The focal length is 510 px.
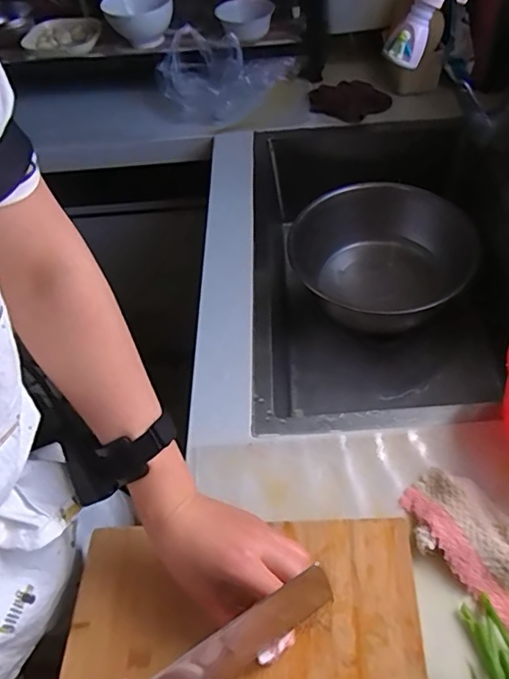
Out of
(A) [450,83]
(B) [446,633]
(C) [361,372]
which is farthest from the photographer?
(A) [450,83]

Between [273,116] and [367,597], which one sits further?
[273,116]

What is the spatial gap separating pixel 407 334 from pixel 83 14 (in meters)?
0.897

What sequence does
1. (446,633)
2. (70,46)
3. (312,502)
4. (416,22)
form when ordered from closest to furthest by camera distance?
(446,633), (312,502), (416,22), (70,46)

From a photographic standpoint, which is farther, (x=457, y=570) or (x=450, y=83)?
(x=450, y=83)

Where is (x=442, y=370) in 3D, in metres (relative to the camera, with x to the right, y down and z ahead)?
(0.309, 0.051, 0.812)

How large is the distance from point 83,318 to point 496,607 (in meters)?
0.415

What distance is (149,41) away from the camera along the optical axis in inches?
38.08

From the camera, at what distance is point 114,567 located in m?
0.480

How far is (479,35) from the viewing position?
2.876 feet

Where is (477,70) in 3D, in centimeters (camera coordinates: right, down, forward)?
(41.4, -50.0, 90.9)

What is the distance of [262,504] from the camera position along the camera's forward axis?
0.506 meters

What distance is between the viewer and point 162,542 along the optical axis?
1.353ft

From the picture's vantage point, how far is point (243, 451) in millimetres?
551

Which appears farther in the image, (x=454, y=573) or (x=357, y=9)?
(x=357, y=9)

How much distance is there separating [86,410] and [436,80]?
889mm

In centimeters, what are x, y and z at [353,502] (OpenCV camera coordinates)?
(9.8, 16.1, 49.9)

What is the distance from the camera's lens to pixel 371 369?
83.1 cm

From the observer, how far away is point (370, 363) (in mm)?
835

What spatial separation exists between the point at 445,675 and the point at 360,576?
3.91 inches

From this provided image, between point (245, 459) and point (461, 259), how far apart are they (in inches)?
24.14

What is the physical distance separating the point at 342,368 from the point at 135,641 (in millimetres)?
506

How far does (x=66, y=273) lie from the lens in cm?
36.0
